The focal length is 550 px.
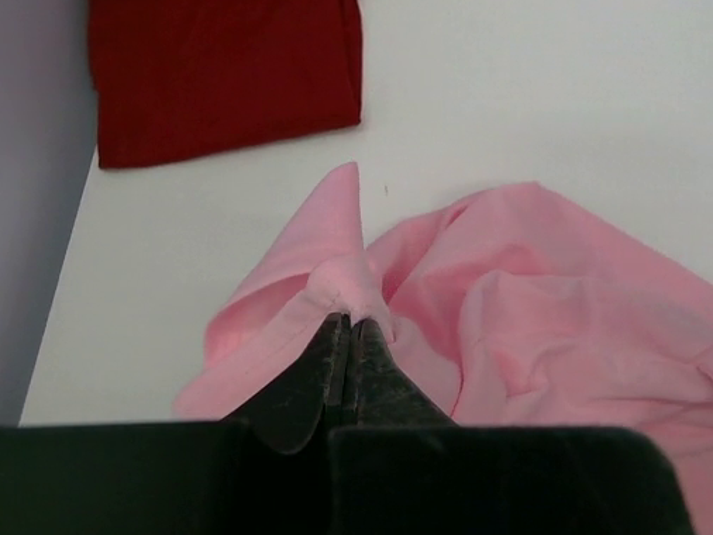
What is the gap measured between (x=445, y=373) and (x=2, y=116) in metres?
0.407

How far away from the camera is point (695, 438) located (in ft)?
1.072

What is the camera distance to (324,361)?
0.349ft

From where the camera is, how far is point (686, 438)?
0.327 m

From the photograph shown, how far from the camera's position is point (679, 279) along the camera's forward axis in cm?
36.2

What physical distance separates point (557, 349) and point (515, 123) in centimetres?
20.3

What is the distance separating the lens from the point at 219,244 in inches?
18.58

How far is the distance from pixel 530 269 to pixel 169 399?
0.296m

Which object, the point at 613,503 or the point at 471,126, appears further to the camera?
the point at 471,126

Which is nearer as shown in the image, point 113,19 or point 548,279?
point 548,279

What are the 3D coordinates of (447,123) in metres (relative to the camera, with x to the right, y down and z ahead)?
(0.076, -0.121, 0.460)

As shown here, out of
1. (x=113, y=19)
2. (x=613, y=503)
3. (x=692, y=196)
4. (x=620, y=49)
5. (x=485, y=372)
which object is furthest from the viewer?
(x=113, y=19)

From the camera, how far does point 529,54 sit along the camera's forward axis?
461 mm

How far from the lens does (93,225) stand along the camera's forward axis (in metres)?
0.500

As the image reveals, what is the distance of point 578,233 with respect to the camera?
0.387m

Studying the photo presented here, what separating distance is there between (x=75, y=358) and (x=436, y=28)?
42.1 centimetres

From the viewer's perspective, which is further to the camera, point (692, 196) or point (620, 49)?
point (620, 49)

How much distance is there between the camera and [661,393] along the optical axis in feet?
1.056

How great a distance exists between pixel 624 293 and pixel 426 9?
31.1cm

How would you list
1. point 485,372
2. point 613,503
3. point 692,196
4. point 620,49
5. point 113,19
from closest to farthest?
point 613,503
point 485,372
point 692,196
point 620,49
point 113,19

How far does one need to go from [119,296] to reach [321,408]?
440mm

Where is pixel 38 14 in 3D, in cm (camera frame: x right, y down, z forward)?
(-27.1, -21.6, 47.6)

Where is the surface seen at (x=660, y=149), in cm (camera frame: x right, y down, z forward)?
(23.8, -9.2, 41.9)
